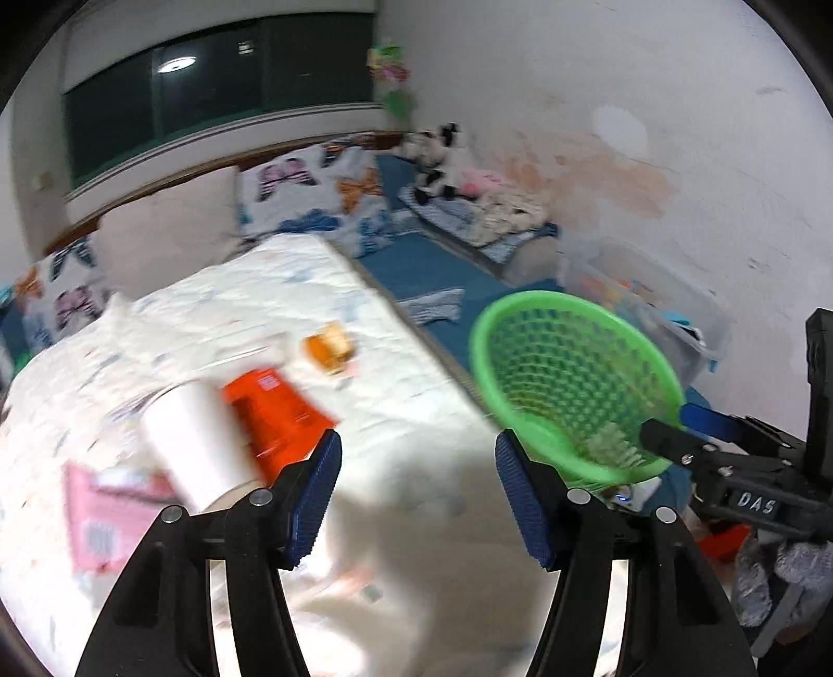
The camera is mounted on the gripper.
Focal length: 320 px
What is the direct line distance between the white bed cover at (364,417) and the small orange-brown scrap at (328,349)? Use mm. 73 millimetres
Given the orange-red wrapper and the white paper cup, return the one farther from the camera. The orange-red wrapper
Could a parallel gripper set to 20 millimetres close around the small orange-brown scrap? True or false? False
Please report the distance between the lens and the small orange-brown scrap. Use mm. 286 millimetres
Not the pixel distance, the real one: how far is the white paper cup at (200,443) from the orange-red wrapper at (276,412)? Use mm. 79 millimetres
